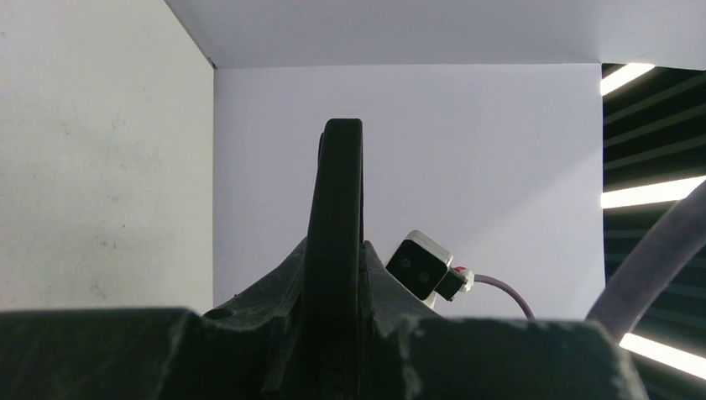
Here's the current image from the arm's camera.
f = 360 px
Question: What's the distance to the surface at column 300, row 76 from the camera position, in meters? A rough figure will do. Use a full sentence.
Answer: Seen from the camera, the surface at column 300, row 76 lies at a depth of 0.86 m.

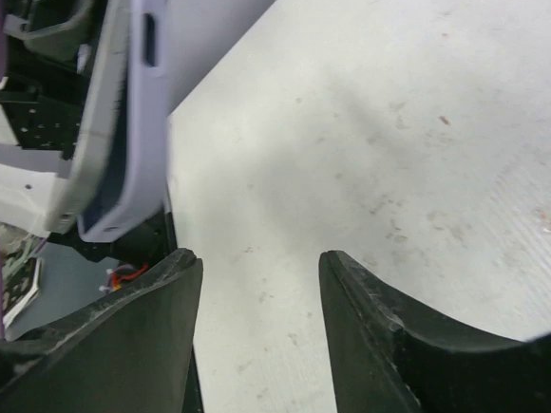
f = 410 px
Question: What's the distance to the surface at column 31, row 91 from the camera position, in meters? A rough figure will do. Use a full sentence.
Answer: Seen from the camera, the surface at column 31, row 91 lies at a depth of 0.31 m.

